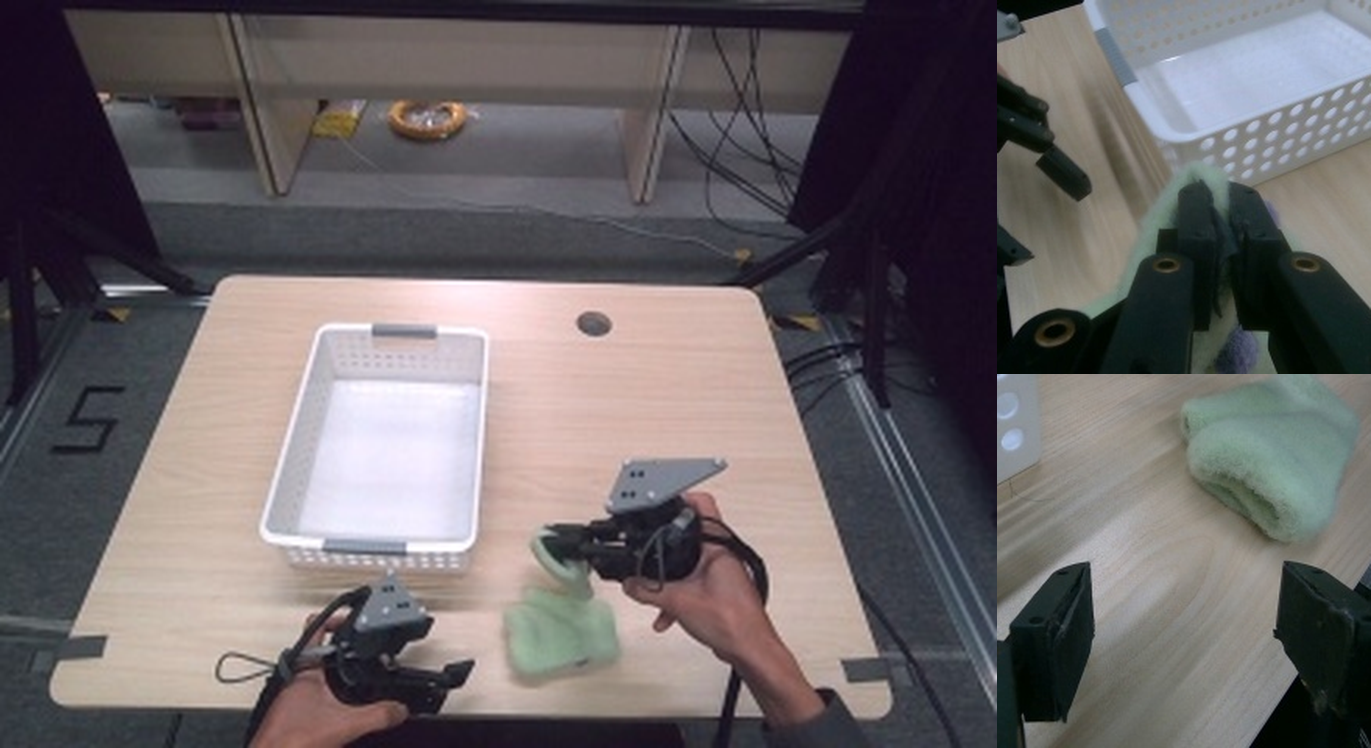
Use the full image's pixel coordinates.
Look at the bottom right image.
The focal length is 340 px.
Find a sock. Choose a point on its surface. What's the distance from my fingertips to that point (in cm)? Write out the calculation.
Where the fingertips would meet: at (1189, 583), depth ≈ 11.4 cm
Sock: at (1272, 448), depth ≈ 14.5 cm
Forward = object depth − fingertip depth = 14.5 − 11.4 = 3.1 cm
Right of the fingertips ≈ 3.8 cm
Down from the fingertips ≈ -5.6 cm
Distance = √(forward² + right² + down²) = √(3.1² + 3.8² + (-5.6)²) = 7.4 cm
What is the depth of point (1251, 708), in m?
0.122
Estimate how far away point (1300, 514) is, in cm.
13.7
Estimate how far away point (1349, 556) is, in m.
0.164
